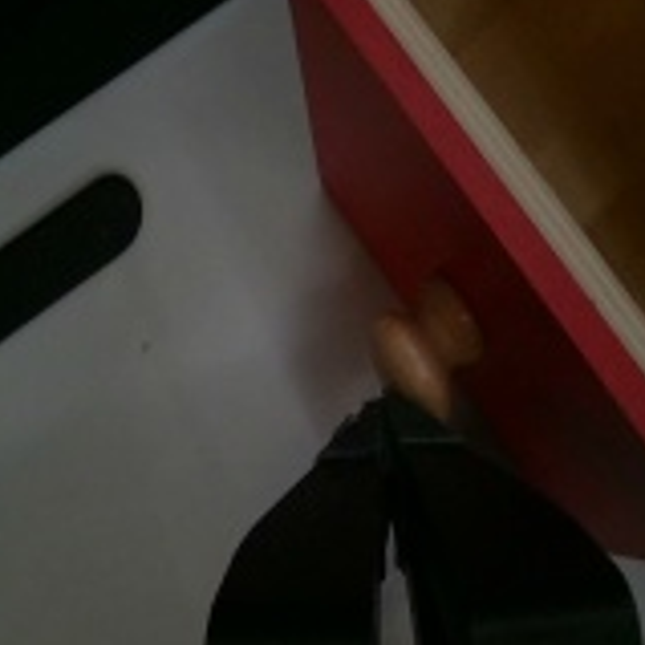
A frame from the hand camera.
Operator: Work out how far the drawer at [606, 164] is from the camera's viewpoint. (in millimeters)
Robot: That's 181 millimeters.
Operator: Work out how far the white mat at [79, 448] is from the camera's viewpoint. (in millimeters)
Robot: That's 188 millimeters.
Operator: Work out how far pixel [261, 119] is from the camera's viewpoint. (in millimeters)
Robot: That's 207 millimeters.
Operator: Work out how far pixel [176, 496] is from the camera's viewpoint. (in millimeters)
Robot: That's 184 millimeters.
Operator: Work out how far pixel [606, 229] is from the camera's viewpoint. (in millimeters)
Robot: That's 177 millimeters.
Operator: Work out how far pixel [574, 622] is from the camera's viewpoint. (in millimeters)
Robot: That's 70 millimeters.
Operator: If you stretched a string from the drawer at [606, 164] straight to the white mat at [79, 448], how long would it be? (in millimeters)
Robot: I'd say 165 millimeters.
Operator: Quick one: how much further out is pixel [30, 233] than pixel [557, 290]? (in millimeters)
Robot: By about 100 millimeters.
